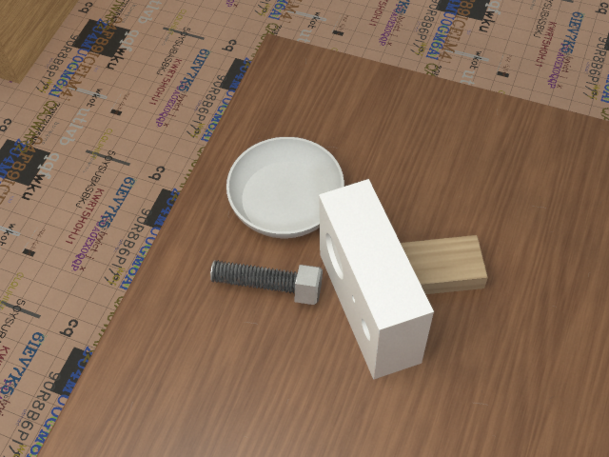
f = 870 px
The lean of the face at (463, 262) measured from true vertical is 90 deg.
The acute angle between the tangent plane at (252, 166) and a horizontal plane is 57 deg.
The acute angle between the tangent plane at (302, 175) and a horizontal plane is 0 deg.
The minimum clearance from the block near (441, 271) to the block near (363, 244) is 7 millimetres.
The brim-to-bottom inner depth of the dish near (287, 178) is 22 millimetres.
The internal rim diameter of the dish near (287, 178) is 100 millimetres.
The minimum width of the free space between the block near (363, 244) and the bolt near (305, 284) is 6 millimetres.
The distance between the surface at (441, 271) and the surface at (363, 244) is 101 millimetres.
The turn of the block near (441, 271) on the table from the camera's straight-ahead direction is 86 deg.
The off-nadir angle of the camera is 32 deg.
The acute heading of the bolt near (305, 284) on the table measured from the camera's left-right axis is 10 deg.
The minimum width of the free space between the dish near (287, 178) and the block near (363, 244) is 14 millimetres.
